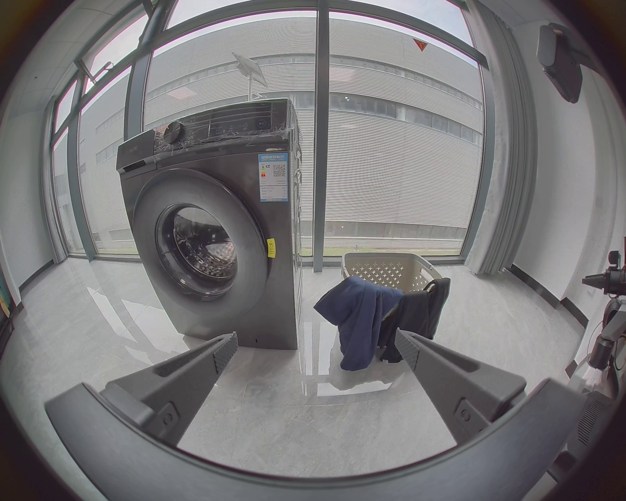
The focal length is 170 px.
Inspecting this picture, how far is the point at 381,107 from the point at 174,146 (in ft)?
3.942

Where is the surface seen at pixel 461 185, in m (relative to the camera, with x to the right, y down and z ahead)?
(1.275, -0.550, 1.099)

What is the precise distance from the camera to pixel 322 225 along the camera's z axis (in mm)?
1064

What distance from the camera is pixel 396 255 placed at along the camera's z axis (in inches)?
28.33

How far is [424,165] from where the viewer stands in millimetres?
1043

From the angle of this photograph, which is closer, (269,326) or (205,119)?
(205,119)

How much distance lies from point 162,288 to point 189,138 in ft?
1.632

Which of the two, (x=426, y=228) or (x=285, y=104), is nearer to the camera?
(x=285, y=104)

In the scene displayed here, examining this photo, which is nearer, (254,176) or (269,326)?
(254,176)

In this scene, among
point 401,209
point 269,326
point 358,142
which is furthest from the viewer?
point 401,209

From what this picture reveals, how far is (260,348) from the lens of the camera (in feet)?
2.102

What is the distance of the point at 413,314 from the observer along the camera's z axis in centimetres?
50.1

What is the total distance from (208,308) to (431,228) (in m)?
1.612

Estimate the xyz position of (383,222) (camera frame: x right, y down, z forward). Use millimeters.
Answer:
(544, -208, 1235)

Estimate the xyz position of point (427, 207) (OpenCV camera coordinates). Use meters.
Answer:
(0.929, -0.340, 1.185)

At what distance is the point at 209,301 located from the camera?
0.519m

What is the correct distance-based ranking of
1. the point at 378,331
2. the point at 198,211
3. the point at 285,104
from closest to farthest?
the point at 285,104
the point at 198,211
the point at 378,331

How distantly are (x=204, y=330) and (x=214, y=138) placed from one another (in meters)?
0.697

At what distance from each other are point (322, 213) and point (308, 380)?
0.867m

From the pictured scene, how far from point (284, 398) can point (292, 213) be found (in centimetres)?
60.2

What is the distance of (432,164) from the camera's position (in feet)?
3.398

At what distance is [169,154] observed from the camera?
31.2 centimetres

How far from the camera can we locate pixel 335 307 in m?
0.514
